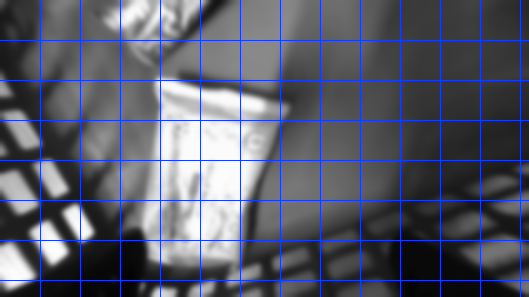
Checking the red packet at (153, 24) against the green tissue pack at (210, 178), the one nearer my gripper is the green tissue pack.
